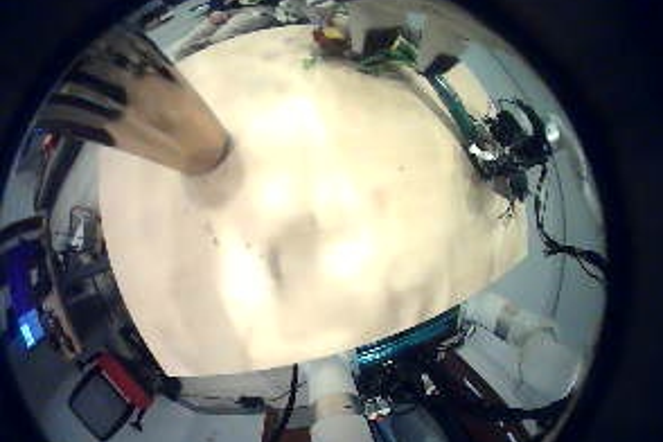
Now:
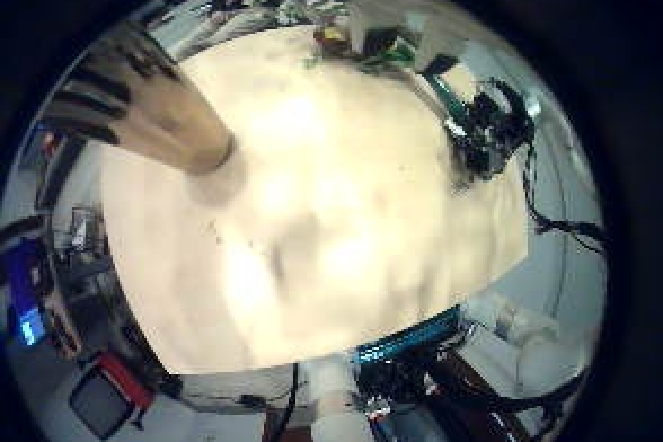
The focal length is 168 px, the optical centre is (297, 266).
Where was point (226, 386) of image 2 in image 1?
[225, 387]
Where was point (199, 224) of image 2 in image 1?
[197, 224]
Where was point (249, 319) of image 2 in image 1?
[247, 320]
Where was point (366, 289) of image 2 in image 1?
[365, 290]
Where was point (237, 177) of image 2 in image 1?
[235, 177]
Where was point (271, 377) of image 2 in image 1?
[270, 378]
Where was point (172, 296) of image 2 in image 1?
[170, 297]
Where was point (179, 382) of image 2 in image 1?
[178, 383]
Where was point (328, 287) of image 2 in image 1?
[327, 288]
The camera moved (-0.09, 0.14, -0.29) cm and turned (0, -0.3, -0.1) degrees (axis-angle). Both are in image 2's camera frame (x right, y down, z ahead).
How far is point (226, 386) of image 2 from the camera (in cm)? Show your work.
In image 1: (225, 387)
Lens distortion: too large to triangulate
Estimated depth ~ 126.7 cm
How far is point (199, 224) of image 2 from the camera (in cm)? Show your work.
In image 1: (197, 224)
Lens distortion: too large to triangulate
Estimated depth ~ 25.3 cm
